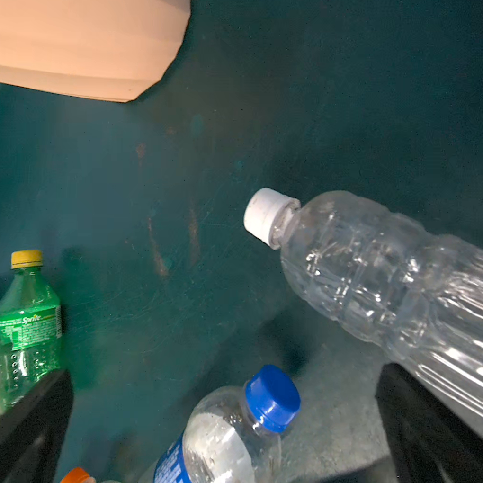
Operator: From the camera's perspective, should a hand pushing the green bottle at (29,310) sideways away from the gripper start on its right or left side?
Robot: right
Operator: Using pixel coordinates with the origin at the top-left corner, does the white cap at (268,202) have a larger x value than the green bottle at (29,310)?
Robot: yes
Operator: Does the white cap at (268,202) fall short of being as close to the camera as the yellow cap at (22,257)?
Robot: no
Operator: If the image were spun a whole turn in its own plane, would the yellow cap at (22,257) lie to the left or right of the white cap at (268,202)?
Robot: left
Operator: On which side of the yellow cap at (22,257), left or right as the camera sees it, should a brace go so it doesn't tip when the gripper pulls it sideways?
Robot: right
Operator: Moving straight at a fixed speed, which of the yellow cap at (22,257) or the white cap at (268,202) would take the camera fewer seconds to touch?
Robot: the white cap
